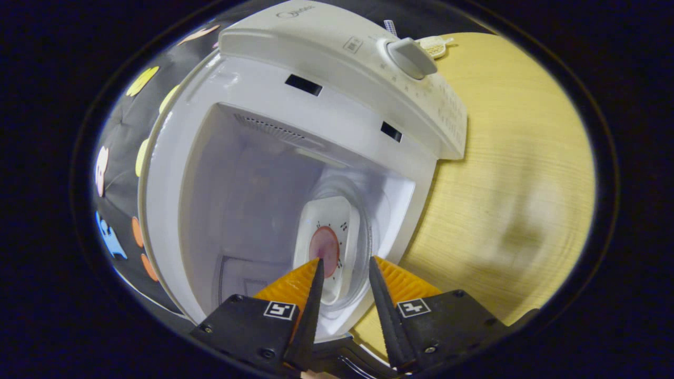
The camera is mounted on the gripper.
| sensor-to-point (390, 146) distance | 127 millimetres |
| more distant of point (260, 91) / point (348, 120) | point (348, 120) |
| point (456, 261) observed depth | 131 millimetres |
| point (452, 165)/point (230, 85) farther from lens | point (452, 165) |
